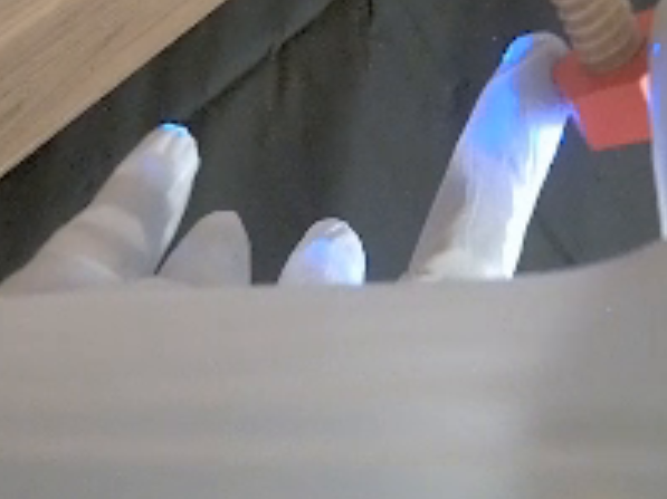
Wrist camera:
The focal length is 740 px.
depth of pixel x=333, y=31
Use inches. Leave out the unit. 24.8
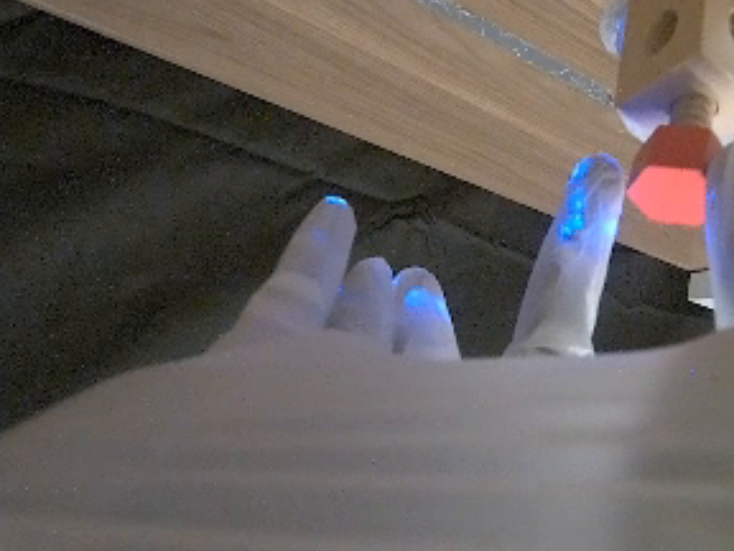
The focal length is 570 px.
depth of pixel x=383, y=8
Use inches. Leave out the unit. 16.8
